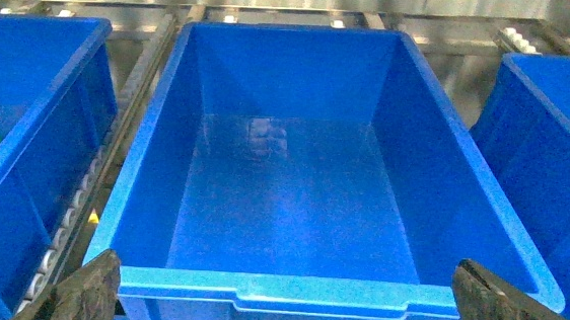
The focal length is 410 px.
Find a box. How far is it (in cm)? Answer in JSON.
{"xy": [327, 293], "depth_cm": 28.9}
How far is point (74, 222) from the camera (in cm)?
52.5
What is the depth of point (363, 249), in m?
0.535
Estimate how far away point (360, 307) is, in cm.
28.3
